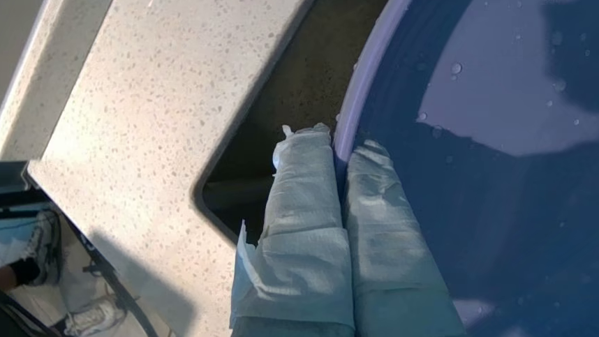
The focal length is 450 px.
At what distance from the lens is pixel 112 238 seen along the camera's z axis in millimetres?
393

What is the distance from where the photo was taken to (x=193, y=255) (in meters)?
0.36

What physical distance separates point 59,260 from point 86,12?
5.153 ft

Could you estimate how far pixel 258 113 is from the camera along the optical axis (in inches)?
13.90

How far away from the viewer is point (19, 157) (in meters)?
0.41

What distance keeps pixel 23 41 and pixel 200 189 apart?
7.37 inches

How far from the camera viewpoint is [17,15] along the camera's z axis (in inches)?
13.55

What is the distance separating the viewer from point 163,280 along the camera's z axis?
0.37 meters

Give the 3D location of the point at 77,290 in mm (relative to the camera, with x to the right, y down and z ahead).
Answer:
(-814, 449, 1642)

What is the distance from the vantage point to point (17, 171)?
0.44 metres

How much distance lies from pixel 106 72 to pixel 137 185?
104 mm

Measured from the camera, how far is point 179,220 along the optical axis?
1.190 ft

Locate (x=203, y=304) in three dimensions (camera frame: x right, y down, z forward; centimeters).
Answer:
(-7.6, 10.7, 35.6)

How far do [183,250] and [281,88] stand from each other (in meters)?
0.15

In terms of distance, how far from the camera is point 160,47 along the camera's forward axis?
1.194ft

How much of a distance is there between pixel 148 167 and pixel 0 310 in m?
0.30

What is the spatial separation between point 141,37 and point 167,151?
0.320 feet

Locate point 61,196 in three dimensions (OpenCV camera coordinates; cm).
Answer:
(-22.3, 2.6, 41.9)
